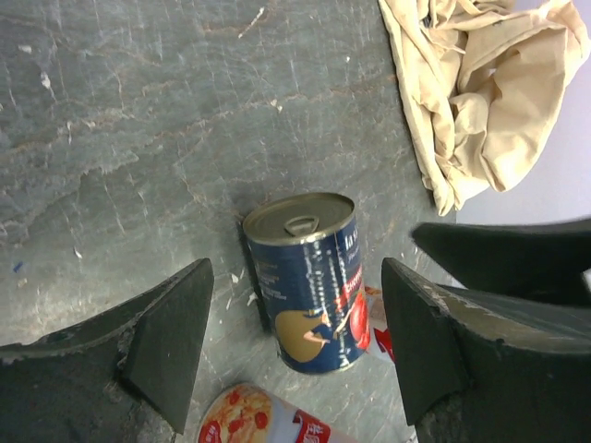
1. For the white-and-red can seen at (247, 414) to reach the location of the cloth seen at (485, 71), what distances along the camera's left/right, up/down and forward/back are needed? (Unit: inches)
10.6 inches right; 12.4 inches up; 8.8 inches forward
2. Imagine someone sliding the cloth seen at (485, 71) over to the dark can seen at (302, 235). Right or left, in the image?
Left
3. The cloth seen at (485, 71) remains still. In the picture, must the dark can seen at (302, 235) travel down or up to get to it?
Up
